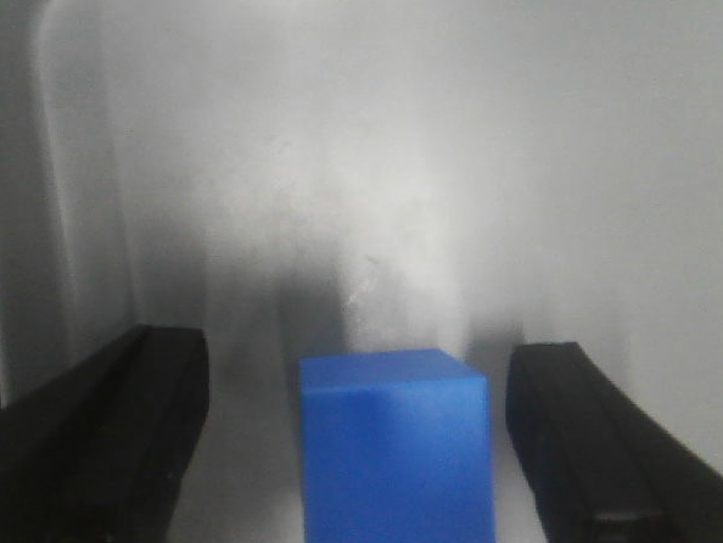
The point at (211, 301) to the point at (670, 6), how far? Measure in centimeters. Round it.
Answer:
About 14 centimeters.
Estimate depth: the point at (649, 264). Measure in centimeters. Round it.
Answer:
About 16 centimeters.
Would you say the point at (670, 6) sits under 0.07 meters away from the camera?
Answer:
Nope.
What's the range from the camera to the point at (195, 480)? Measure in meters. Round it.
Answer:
About 0.14 meters.
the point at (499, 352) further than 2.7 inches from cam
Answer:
Yep.
